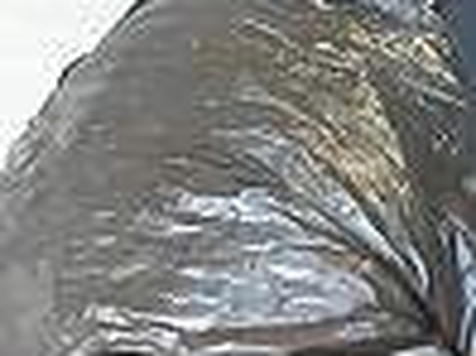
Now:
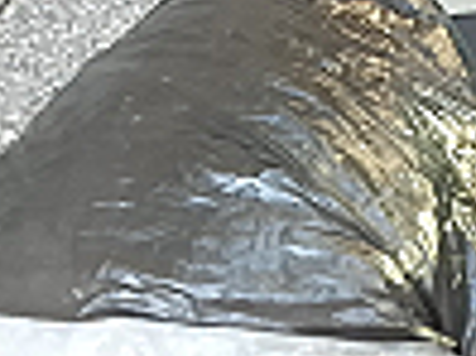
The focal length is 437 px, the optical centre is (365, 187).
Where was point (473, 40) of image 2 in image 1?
[469, 22]
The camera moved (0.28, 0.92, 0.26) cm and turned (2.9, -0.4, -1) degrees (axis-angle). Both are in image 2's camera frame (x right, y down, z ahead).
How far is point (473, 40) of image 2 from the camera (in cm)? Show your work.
Same point in image 1: (469, 22)
Lens distortion: small
Without the rotation = (469, 22) rotated by (-2.9, 0.4, 1) degrees = (473, 48)
Parallax in y = 48 - 40 = 8 px, too small to triangulate
Estimated depth ~ 54.8 cm
